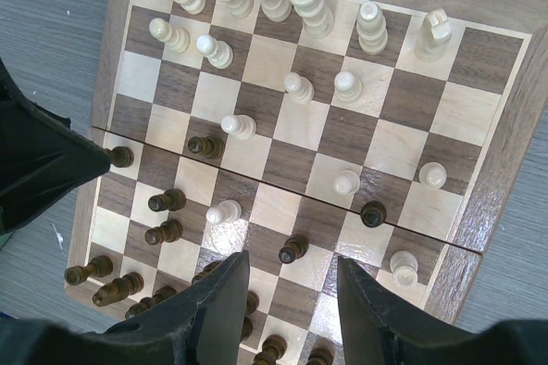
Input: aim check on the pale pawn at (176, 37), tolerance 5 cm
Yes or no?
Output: No.
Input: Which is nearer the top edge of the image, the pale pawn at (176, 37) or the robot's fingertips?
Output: The pale pawn at (176, 37).
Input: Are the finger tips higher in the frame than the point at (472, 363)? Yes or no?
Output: Yes.
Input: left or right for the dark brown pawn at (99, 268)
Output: Left.
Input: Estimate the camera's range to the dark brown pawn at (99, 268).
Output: 27.3 cm.
